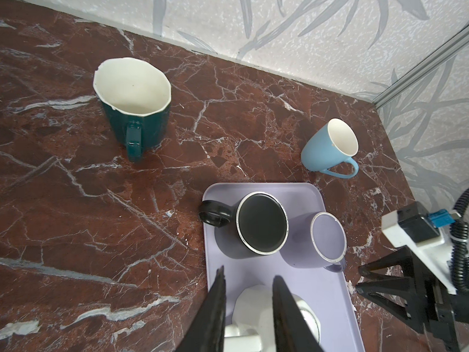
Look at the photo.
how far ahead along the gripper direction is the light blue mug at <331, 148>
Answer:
Close to 31.2 cm.
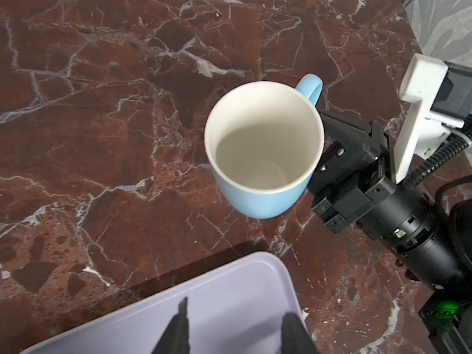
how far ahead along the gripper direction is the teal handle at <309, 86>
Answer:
Close to 17.7 cm.
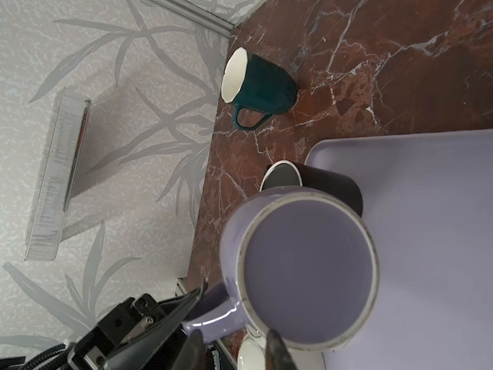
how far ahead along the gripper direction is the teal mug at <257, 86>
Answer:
Close to 38.8 cm.
